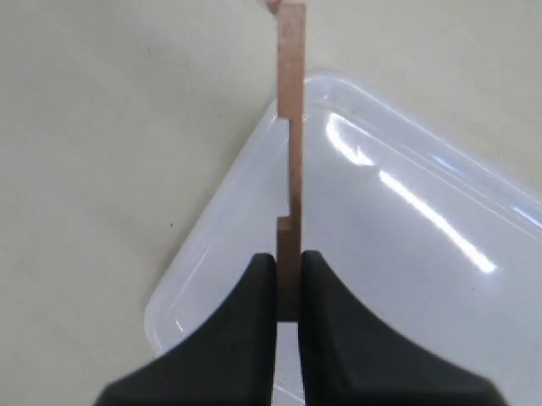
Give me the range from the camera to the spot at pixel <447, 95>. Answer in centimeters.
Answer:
About 21.6 cm
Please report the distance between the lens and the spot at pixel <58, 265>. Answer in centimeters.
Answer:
About 24.7 cm
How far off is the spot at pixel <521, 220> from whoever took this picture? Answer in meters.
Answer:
About 0.225 m
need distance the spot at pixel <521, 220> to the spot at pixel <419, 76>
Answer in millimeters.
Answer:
About 94 mm
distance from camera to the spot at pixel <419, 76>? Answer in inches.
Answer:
About 8.5 in
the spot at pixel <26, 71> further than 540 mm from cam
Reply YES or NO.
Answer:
NO
